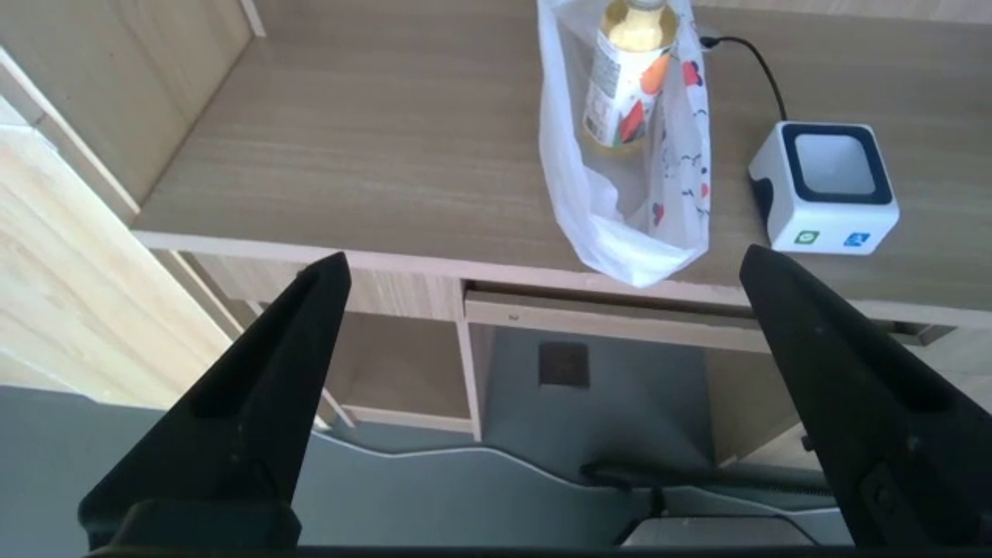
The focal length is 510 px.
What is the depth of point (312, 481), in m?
1.054
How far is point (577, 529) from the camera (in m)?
0.997
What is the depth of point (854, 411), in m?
0.088
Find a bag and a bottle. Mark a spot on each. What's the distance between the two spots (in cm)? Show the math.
Bag: at (631, 202), depth ≈ 50.7 cm
Bottle: at (639, 24), depth ≈ 43.5 cm
Offset across the image ≈ 14.1 cm
Depth offset = 50.7 - 43.5 = 7.2 cm
Straight-line distance = sqrt(offset across the image^2 + depth offset^2) = sqrt(14.1^2 + 7.2^2) = 15.8 cm
